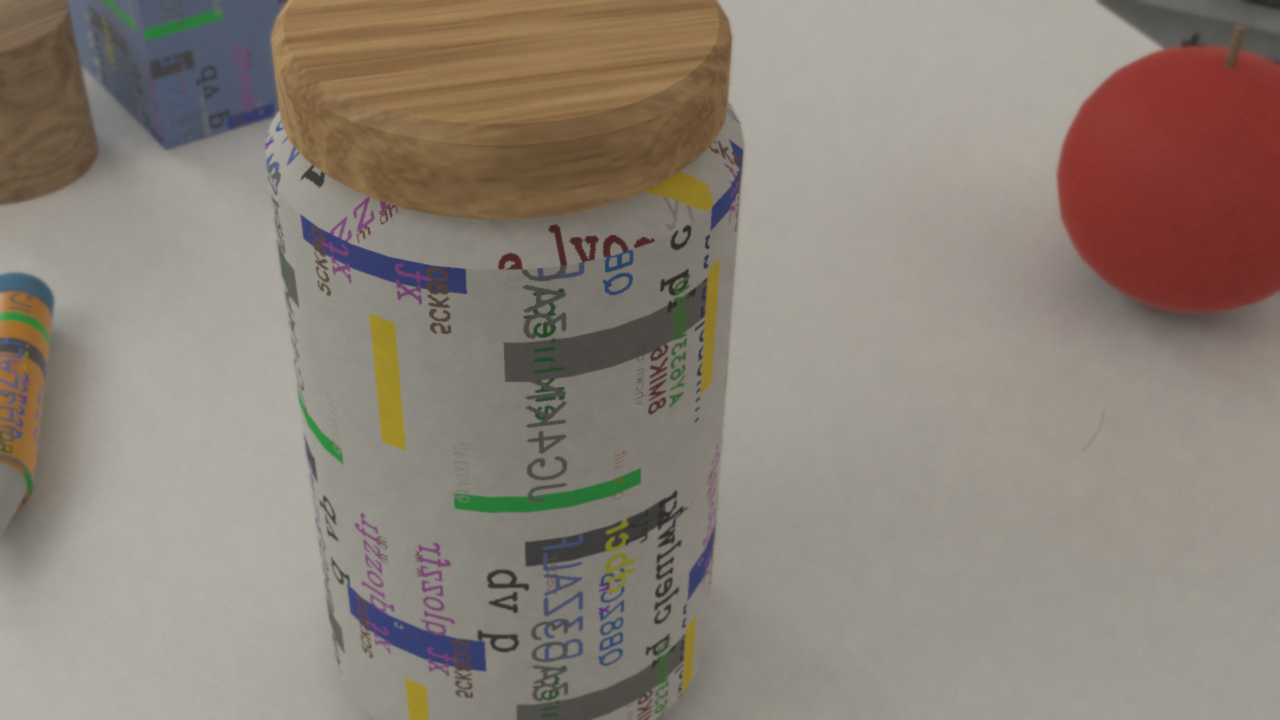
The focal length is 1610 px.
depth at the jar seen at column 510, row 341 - 9.0 inches
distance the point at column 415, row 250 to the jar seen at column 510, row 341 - 0.7 inches
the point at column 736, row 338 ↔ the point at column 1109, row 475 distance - 3.7 inches
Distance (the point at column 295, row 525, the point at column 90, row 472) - 2.0 inches
